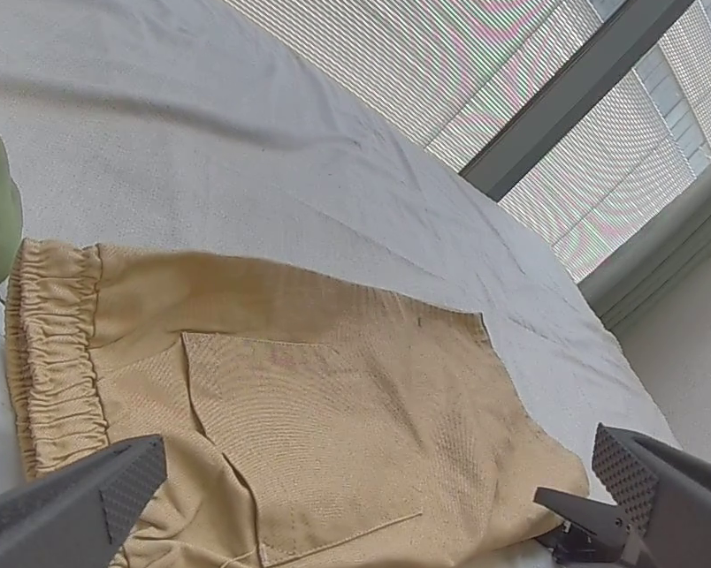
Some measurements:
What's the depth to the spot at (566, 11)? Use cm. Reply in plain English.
From where the picture was taken, the spot at (566, 11) is about 114.7 cm away.

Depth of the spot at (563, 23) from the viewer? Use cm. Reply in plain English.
The image puts the spot at (563, 23) at a depth of 117.2 cm.

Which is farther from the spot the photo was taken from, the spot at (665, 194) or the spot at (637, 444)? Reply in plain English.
Out of the spot at (665, 194) and the spot at (637, 444), the one further from the camera is the spot at (665, 194).

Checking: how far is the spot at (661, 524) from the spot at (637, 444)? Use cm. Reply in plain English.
A string stretched from the spot at (661, 524) to the spot at (637, 444) would measure 1.9 cm.

